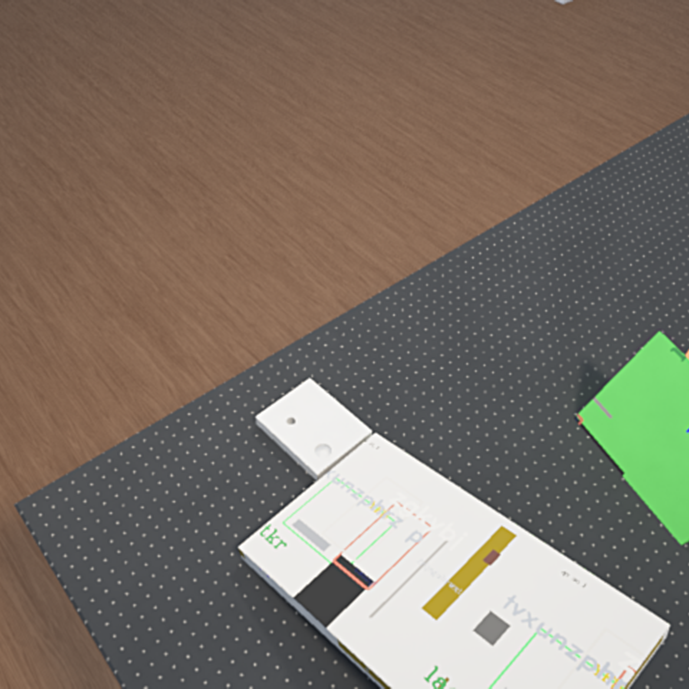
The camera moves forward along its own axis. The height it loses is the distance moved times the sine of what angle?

48°.

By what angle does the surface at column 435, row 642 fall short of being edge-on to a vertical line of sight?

79°.

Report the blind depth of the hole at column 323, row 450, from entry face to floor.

0.3 centimetres.

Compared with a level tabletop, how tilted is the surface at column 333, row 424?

0°.

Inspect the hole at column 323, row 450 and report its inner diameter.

1.2 centimetres.

